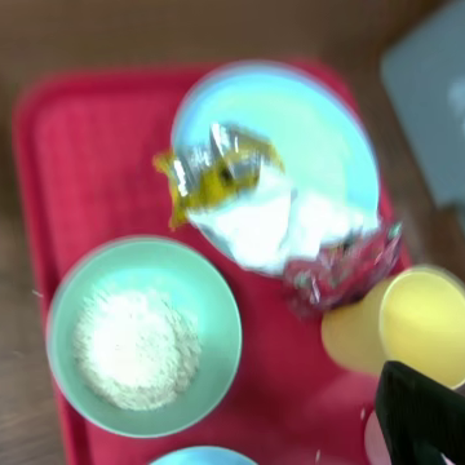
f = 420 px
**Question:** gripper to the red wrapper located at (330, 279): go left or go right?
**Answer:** right

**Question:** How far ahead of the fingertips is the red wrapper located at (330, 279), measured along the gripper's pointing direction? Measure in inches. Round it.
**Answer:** 7 in

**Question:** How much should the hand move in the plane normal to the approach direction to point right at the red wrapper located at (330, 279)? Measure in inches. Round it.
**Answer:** right: 4 in, down: 3 in

